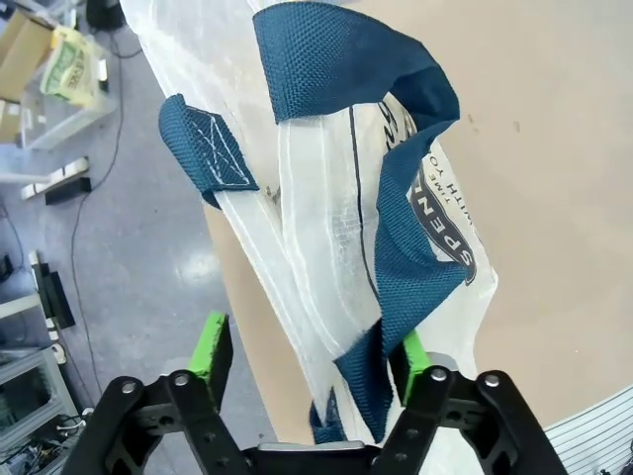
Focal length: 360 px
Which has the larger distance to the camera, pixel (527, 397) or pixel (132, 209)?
pixel (132, 209)
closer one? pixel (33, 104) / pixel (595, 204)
pixel (595, 204)
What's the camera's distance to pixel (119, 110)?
141.3 centimetres
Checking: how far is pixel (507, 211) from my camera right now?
36.6 centimetres
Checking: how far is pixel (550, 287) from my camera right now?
36.7 centimetres
